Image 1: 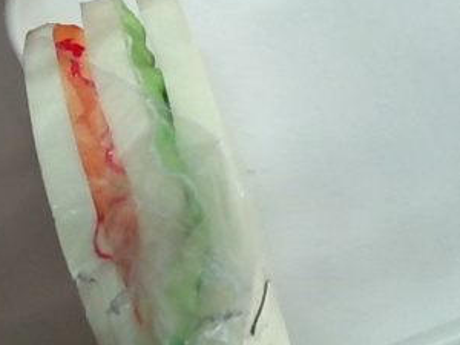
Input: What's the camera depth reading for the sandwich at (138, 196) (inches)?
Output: The depth is 5.1 in.
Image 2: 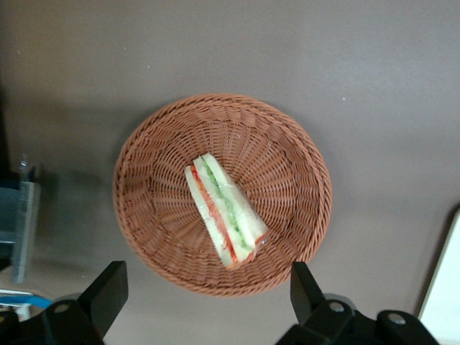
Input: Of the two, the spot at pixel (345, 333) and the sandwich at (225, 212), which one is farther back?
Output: The sandwich at (225, 212).
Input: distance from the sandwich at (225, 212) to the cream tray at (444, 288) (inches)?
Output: Straight line: 15.3 in.
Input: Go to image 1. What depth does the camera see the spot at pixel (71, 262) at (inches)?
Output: Estimated at 5.1 in.
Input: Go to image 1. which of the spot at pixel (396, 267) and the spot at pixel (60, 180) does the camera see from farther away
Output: It's the spot at pixel (396, 267).
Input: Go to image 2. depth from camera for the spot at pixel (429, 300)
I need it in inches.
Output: Roughly 17.6 in from the viewpoint.
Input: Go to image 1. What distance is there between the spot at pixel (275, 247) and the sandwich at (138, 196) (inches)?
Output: approx 7.1 in
